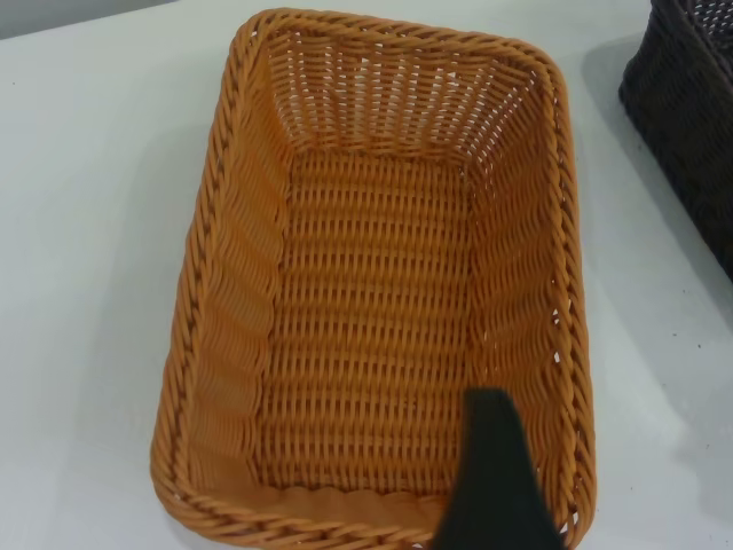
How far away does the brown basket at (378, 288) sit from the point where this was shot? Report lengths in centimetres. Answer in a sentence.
The distance between the lens and the brown basket at (378, 288) is 43.3 cm.
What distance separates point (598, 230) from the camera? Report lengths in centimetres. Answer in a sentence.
Relative to the camera, point (598, 230) sits at a depth of 48.9 cm.
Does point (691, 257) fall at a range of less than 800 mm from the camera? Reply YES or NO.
YES
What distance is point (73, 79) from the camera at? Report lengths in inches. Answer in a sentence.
From the viewpoint of this photo, point (73, 79) is 19.0 in away.
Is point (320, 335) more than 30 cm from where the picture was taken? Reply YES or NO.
YES
